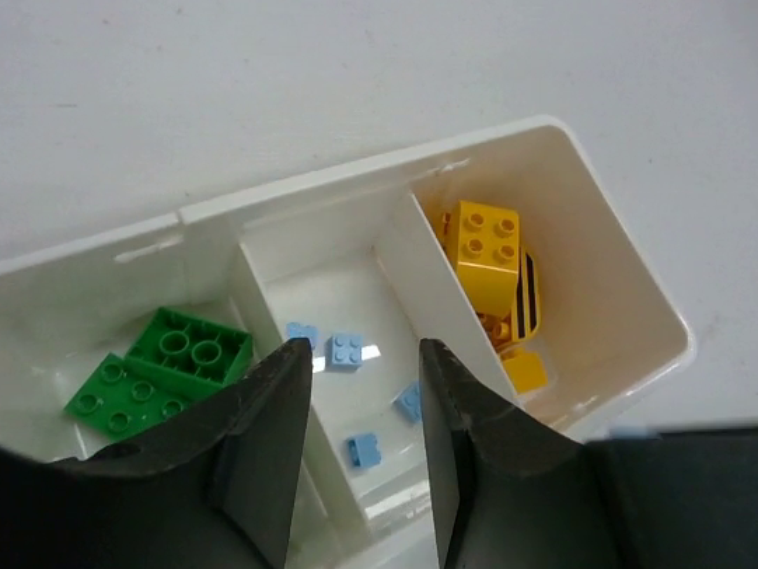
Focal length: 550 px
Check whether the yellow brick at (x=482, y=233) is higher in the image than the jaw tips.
yes
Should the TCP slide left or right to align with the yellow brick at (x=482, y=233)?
right
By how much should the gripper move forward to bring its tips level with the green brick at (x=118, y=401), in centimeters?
3.4 centimeters
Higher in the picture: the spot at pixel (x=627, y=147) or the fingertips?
the spot at pixel (x=627, y=147)
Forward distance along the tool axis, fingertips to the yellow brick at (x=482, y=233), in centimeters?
11.7 centimeters
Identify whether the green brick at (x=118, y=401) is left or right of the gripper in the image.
left
